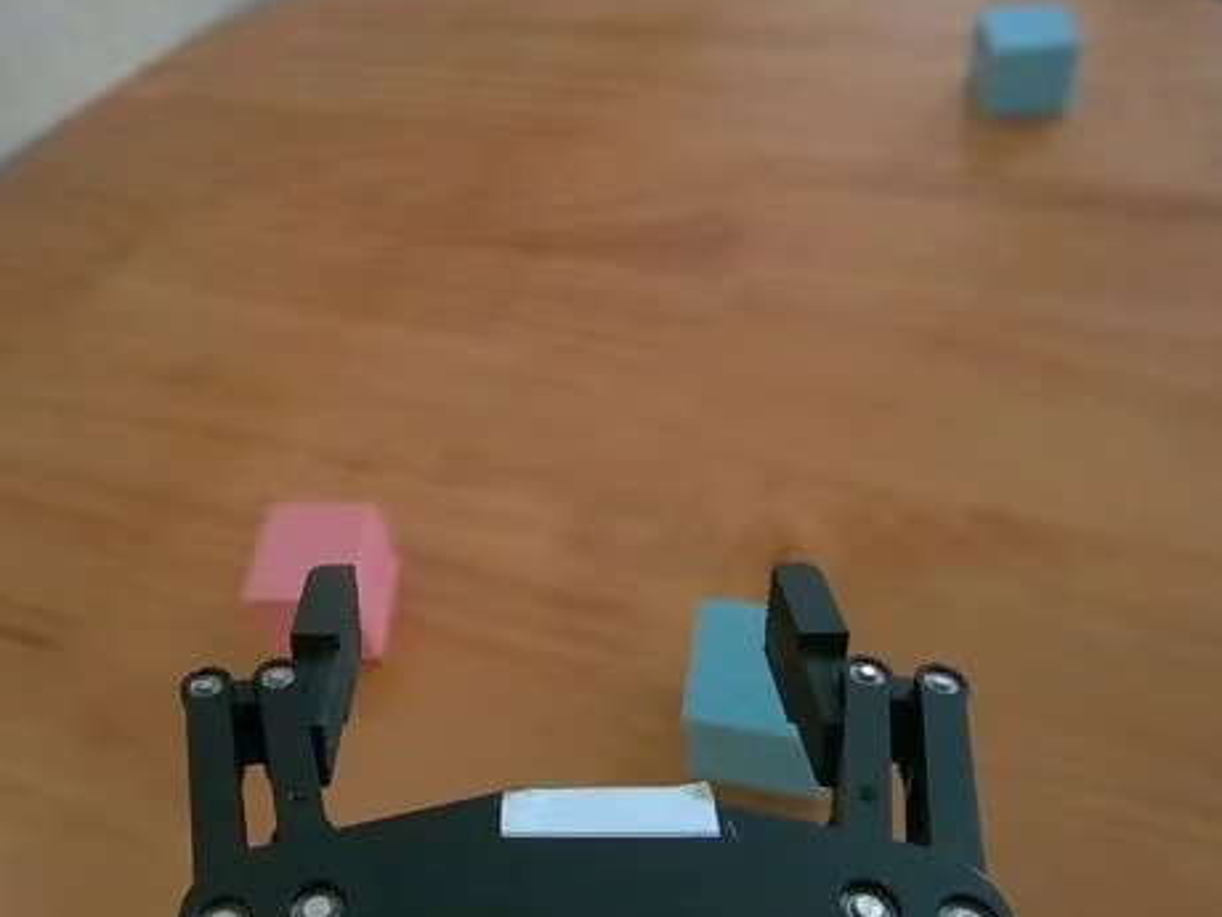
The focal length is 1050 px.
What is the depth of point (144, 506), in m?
0.33
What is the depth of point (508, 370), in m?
0.35
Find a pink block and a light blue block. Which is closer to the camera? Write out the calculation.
Pink block: pixel (306, 535), depth ≈ 27.5 cm
Light blue block: pixel (1026, 51), depth ≈ 38.2 cm
Depths: 27.5 < 38.2
Closer: pink block
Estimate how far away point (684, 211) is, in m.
0.39
